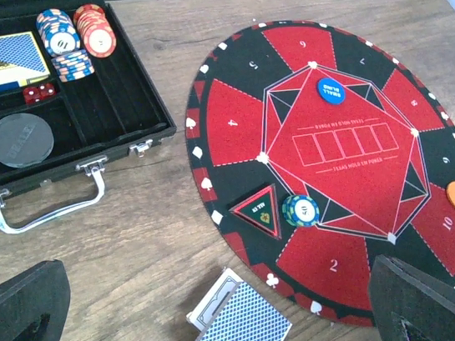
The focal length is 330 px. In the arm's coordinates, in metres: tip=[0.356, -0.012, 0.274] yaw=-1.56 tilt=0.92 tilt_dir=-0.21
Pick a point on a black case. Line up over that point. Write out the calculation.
Black case: pixel (105, 115)
Spot straight below the gripper: (146, 307)
Offset right in the picture ≈ -0.067 m
Offset up in the picture ≈ 0.206 m
Picture right, in the arm's axes = (cos(yaw), sin(yaw)) = (cos(-1.56), sin(-1.56)) = (0.011, -1.000)
Picture up, in the arm's axes = (-sin(yaw), cos(yaw)) = (1.000, 0.011)
Move = offset right × picture right + offset up × picture up = -0.067 × (0.011, -1.000) + 0.206 × (1.000, 0.011) = (0.205, 0.069) m
New position = tip + move = (0.356, -0.012) + (0.205, 0.069) = (0.561, 0.057) m
Length of the move = √(0.205² + 0.069²) = 0.216 m
Lined up to begin with (within 0.02 m)? 0.216 ≥ 0.02, so no
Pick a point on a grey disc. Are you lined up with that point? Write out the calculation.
Grey disc: pixel (19, 139)
Spot straight below the gripper: (146, 307)
Offset right in the picture ≈ -0.146 m
Offset up in the picture ≈ 0.159 m
Picture right, in the arm's axes = (cos(yaw), sin(yaw)) = (cos(-1.56), sin(-1.56)) = (0.011, -1.000)
Picture up, in the arm's axes = (-sin(yaw), cos(yaw)) = (1.000, 0.011)
Move = offset right × picture right + offset up × picture up = -0.146 × (0.011, -1.000) + 0.159 × (1.000, 0.011) = (0.157, 0.148) m
New position = tip + move = (0.356, -0.012) + (0.157, 0.148) = (0.513, 0.136) m
Length of the move = √(0.157² + 0.148²) = 0.216 m
Lined up (within 0.02 m)? 0.216 ≥ 0.02, so no
